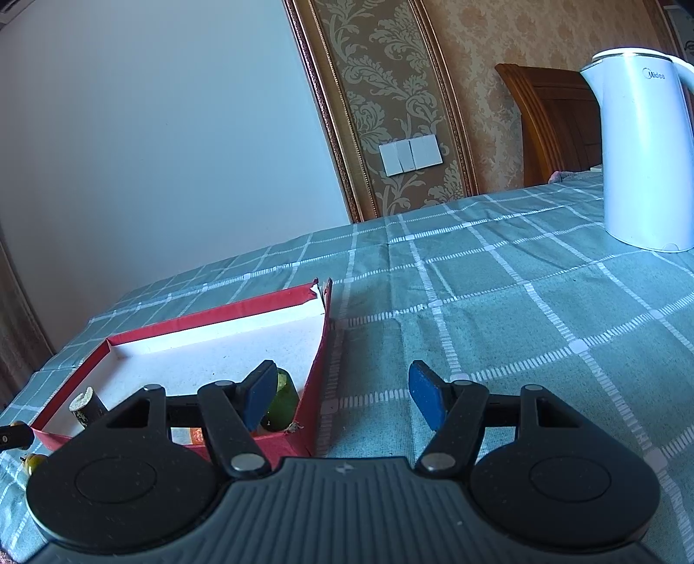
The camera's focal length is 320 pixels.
At what distance from the camera does the spot at (379, 249) appear in mm?
457 millimeters
Out of the spot at (575, 312) and the spot at (509, 273), which one is the farther away?
the spot at (509, 273)
depth of the spot at (161, 197)
I need it in mm.
803 millimeters
Tell me if the spot at (119, 415) is nearer to the camera than 40 millimeters.
no
how far away is the spot at (575, 312) from the spot at (489, 45)
I need it in mm.
1069 millimeters
